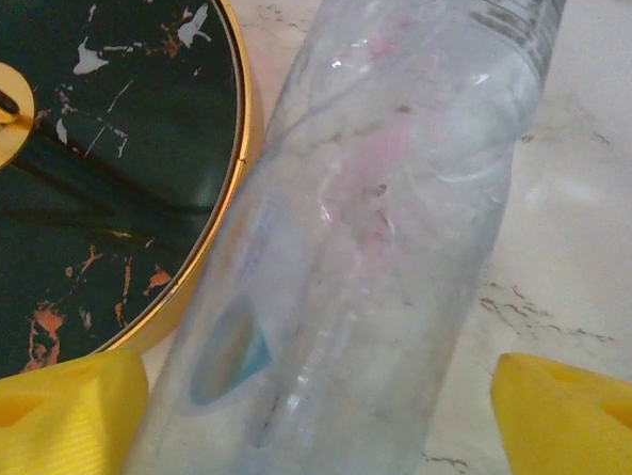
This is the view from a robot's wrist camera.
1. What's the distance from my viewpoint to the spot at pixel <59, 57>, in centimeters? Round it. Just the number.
12
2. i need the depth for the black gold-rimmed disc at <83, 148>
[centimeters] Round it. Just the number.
11
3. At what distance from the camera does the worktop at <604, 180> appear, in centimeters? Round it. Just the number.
12
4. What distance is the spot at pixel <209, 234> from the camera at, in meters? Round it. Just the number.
0.10
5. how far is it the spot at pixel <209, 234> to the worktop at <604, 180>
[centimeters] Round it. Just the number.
11
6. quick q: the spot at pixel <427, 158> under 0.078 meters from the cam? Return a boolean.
false
